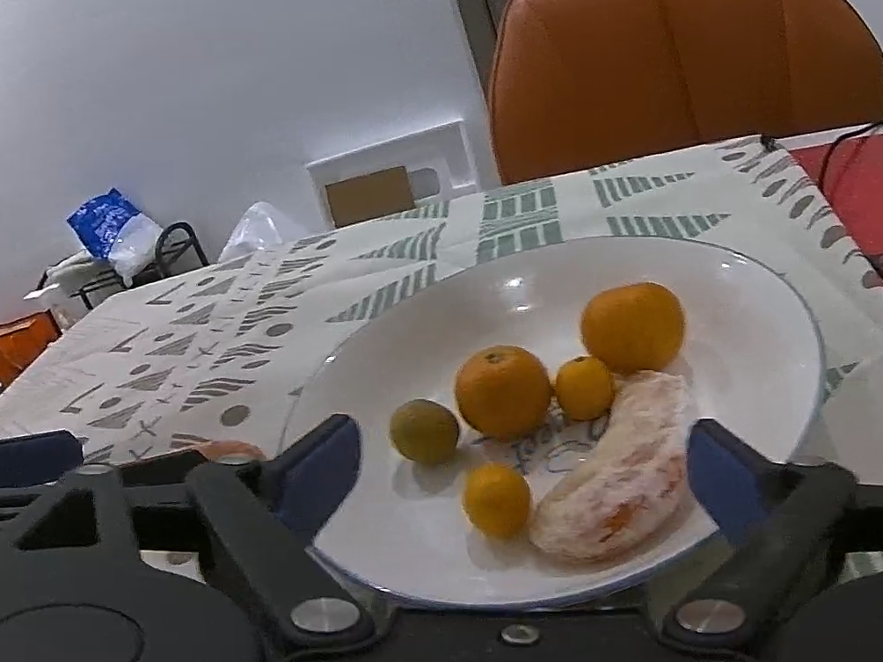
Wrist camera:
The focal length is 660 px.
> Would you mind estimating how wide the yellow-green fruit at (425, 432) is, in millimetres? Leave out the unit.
28
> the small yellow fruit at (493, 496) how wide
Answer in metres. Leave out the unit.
0.022
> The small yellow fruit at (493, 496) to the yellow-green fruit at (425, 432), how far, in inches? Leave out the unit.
2.0
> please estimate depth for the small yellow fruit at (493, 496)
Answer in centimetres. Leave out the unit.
20.7
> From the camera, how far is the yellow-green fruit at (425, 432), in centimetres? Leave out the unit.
24.9
